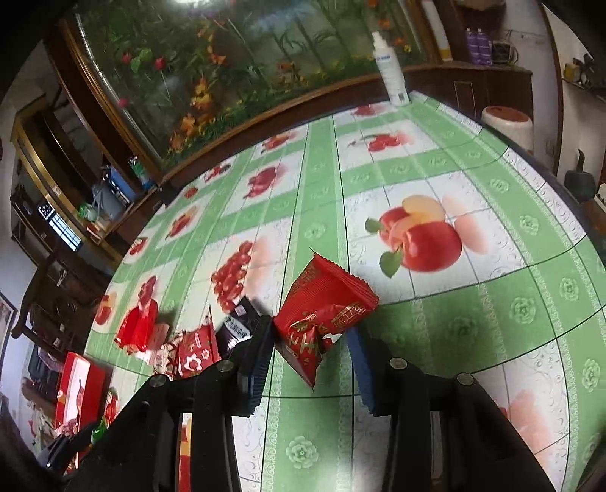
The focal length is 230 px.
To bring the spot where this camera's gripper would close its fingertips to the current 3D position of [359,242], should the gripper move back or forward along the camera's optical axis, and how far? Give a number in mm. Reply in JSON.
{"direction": "forward", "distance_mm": 70}

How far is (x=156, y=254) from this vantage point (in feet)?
1.31

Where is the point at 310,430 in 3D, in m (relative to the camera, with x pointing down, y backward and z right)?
(0.106, -0.118, 0.001)

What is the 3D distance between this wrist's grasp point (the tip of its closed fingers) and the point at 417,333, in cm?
6.7

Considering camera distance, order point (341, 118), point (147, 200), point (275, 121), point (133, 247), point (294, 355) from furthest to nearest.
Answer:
1. point (147, 200)
2. point (275, 121)
3. point (133, 247)
4. point (341, 118)
5. point (294, 355)

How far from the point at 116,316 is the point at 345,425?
1.508ft

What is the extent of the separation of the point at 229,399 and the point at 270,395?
0.302ft

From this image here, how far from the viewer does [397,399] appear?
0.06 m

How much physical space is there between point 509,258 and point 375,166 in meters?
0.19

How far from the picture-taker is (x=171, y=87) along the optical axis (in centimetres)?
87.5

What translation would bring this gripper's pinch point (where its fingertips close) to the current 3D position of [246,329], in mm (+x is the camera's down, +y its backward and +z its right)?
(16, -40, -49)

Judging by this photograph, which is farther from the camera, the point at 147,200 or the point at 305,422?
the point at 147,200

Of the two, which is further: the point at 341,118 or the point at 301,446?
the point at 341,118

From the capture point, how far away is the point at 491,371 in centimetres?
9.3

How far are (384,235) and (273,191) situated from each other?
0.20m

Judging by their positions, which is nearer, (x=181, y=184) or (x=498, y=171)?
(x=498, y=171)

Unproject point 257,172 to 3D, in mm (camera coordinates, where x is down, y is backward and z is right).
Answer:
(-168, -415, -99)

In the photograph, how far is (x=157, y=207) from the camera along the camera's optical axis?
133.0 centimetres

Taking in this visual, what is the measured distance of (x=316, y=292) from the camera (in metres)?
0.11

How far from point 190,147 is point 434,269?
4.812ft

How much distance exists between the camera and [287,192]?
31.0 centimetres

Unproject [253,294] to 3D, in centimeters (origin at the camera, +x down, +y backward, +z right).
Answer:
(3.2, -21.2, -5.2)

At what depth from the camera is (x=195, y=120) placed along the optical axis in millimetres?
1043

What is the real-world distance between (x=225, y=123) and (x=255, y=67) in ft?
1.22

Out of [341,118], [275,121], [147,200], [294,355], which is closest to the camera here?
[294,355]

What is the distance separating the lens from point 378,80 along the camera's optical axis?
33.17 inches

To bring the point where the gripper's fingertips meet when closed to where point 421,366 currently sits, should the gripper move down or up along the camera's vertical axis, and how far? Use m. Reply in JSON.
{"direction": "down", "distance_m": 0.026}
